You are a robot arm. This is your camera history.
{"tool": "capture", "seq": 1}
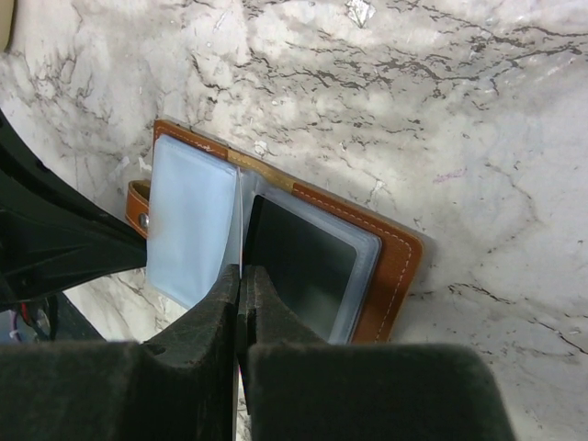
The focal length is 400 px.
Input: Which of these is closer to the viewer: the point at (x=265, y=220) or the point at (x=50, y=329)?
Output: The point at (x=265, y=220).
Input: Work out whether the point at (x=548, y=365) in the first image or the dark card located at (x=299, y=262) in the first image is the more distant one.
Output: The dark card located at (x=299, y=262) in the first image.
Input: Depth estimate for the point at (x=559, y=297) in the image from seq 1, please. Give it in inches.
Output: 4.8 inches.
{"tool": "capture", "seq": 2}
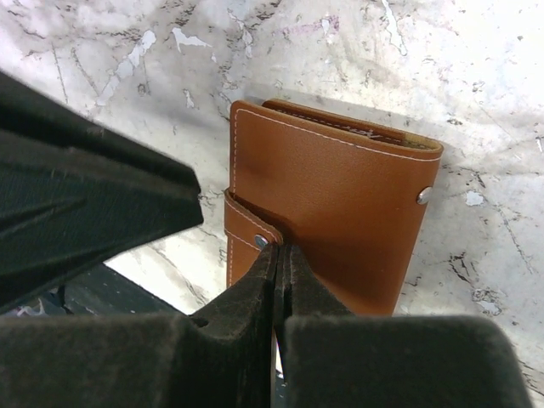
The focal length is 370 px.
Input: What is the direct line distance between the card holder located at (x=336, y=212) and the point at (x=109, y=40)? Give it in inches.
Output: 5.5 inches.
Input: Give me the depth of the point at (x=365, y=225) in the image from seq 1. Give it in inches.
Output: 5.9 inches.
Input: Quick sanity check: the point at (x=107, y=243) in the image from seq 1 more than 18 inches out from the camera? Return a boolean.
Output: False
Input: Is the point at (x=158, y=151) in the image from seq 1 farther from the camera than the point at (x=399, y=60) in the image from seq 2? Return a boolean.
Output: True
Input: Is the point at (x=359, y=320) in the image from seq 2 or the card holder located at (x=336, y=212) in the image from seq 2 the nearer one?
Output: The point at (x=359, y=320) in the image from seq 2.
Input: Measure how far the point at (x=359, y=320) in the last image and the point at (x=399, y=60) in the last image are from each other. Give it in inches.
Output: 4.2 inches.
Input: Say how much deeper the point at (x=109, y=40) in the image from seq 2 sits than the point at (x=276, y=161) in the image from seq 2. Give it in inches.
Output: 1.7 inches.
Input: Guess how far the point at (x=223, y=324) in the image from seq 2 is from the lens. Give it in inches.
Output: 2.9 inches.
